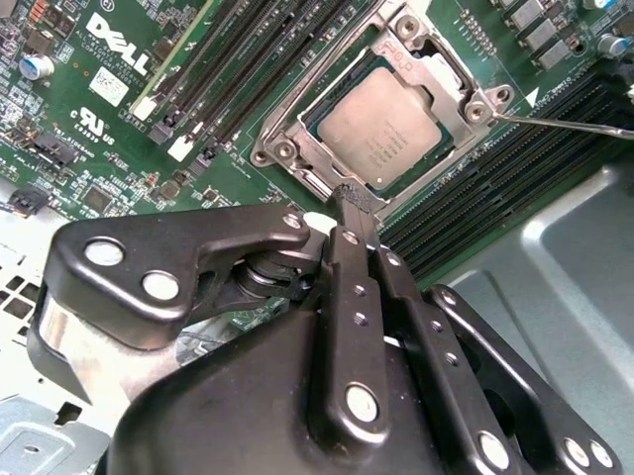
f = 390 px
1. please estimate depth for the cpu cover at [429, 72]
A. 0.665 m B. 0.152 m C. 0.318 m
B
2. How far do you reckon the point at [209, 94] is from the cpu cover at [429, 72]?
A. 0.053 m B. 0.089 m
B
3. Between the point at [396, 368] and the point at [209, 94], which is at greater depth?
A. the point at [209, 94] B. the point at [396, 368]
A
4. Depth estimate for the point at [156, 348], please.
A. 0.125 m B. 0.072 m
B
5. dist the point at [205, 111] to the point at [319, 391]?
A. 0.068 m B. 0.272 m C. 0.136 m D. 0.034 m
C
